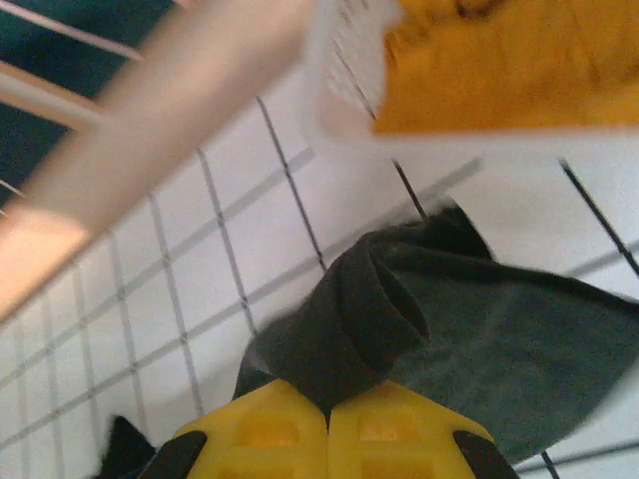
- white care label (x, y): not visible
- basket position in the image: <349, 81>
